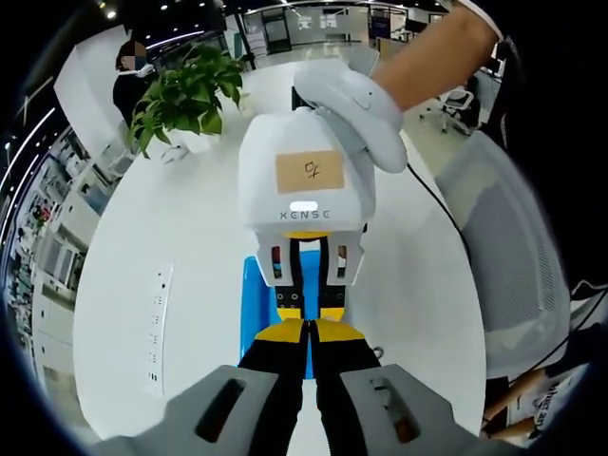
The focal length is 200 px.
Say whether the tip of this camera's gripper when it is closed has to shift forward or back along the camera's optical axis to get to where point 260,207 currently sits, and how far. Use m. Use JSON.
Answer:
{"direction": "back", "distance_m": 0.038}

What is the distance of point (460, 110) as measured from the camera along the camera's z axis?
1573mm

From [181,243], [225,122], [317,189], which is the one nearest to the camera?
[317,189]

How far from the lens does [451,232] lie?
1.023 ft

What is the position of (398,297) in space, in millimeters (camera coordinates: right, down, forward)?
(136, 104, 270)

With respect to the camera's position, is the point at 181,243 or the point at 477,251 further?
the point at 181,243

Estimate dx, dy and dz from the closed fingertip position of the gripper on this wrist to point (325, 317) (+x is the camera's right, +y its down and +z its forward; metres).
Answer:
(0.011, 0.019, 0.047)

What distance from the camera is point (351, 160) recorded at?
0.254 ft

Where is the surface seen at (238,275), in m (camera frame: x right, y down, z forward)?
(-0.119, 0.080, 0.321)

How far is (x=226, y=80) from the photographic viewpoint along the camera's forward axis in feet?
1.279

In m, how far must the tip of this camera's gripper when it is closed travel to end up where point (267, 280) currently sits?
0.060

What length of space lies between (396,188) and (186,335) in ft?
1.608

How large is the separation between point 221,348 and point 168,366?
134mm

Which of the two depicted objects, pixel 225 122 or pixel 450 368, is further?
pixel 225 122

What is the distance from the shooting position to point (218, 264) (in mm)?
337

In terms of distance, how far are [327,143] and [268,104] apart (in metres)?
0.782

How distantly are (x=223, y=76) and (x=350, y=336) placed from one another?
23.50 inches

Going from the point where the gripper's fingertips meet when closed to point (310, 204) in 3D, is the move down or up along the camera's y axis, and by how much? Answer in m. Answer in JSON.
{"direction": "up", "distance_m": 0.068}

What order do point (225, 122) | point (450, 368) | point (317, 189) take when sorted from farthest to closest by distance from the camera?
point (225, 122) → point (450, 368) → point (317, 189)

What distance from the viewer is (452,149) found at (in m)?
1.498

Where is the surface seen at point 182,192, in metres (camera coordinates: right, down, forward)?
(-0.342, -0.099, 0.464)

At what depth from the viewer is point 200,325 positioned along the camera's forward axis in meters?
0.277

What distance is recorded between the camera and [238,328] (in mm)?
273

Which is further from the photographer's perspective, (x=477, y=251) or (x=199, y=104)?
(x=199, y=104)

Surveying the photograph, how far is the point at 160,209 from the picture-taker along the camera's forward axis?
0.445m

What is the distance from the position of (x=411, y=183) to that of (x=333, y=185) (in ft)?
1.255

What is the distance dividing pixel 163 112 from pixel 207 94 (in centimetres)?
15.1
